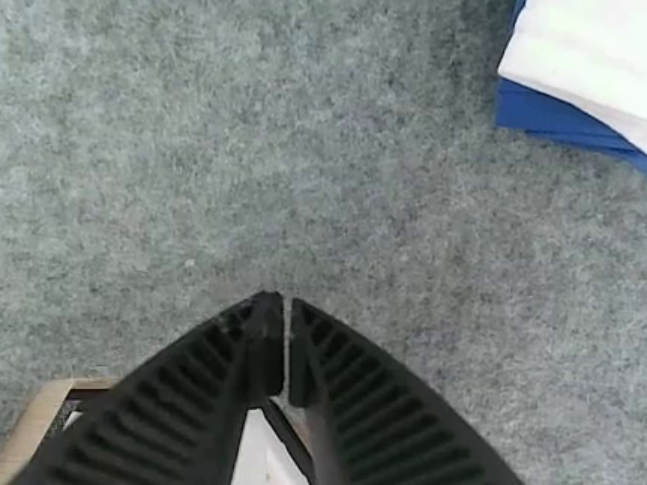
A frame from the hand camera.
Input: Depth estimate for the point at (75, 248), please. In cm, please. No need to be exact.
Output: 22 centimeters.
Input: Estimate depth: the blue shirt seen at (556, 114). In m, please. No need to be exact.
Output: 0.19 meters from the camera.
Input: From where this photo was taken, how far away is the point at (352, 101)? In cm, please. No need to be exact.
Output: That's 21 centimeters.
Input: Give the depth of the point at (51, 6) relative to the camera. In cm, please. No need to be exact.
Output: Looks like 20 centimeters.
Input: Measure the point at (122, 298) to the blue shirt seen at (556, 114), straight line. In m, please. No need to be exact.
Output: approx 0.15 meters
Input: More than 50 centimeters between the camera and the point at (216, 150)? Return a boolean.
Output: False
